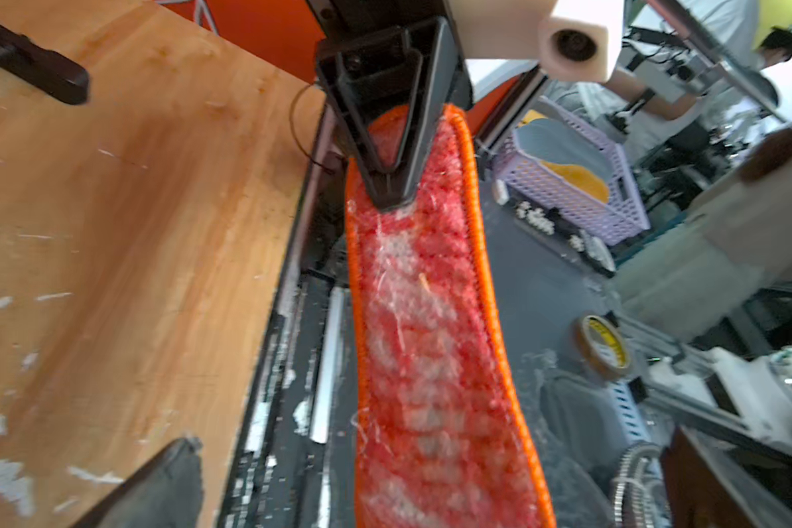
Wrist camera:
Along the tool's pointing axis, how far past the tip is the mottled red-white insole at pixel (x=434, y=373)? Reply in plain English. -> About 6.1 cm, forward only.
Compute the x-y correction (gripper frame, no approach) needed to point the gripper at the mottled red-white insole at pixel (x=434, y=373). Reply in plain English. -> It's 0.6 cm to the right and 4.0 cm down.
